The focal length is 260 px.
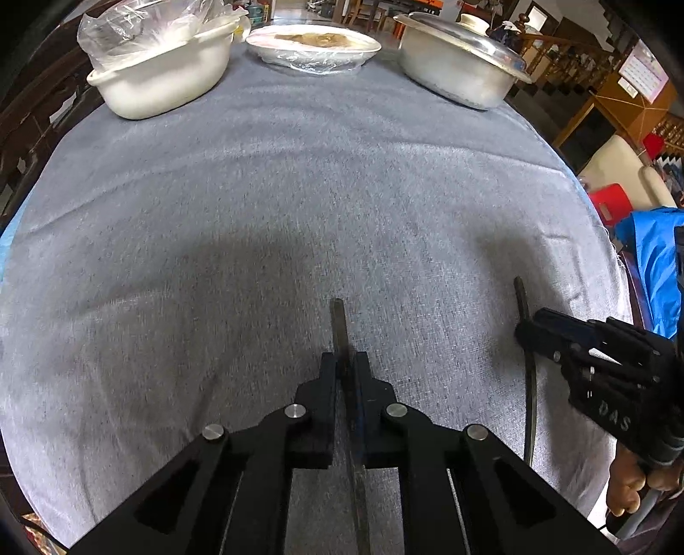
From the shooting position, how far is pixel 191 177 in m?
0.153

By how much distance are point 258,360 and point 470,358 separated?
0.393ft

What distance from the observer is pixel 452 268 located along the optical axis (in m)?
0.161

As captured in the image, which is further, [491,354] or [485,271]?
[485,271]

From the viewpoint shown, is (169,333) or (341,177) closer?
(169,333)

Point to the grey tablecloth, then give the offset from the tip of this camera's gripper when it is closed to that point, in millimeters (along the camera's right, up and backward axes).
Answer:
(299, 179), offset (-29, 112, -35)

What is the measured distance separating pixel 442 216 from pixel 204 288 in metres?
0.164

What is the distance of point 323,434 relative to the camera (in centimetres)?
6.9

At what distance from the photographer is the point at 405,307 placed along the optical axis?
0.145m

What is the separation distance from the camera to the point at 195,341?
0.390ft

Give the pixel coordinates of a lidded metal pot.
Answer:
[457,72]

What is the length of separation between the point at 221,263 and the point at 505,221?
223 millimetres

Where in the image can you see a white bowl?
[162, 81]

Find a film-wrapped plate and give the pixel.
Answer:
[314,46]

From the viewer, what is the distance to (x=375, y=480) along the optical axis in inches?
4.30

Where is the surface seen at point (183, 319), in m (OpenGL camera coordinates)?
(-0.084, -0.014, -0.121)

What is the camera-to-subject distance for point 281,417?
72 millimetres

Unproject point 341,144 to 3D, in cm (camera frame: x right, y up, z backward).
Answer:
(0.0, 11.9, -18.6)

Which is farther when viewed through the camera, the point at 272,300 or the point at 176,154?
the point at 176,154

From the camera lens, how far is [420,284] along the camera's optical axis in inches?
5.99

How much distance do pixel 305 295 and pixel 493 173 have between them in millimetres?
226
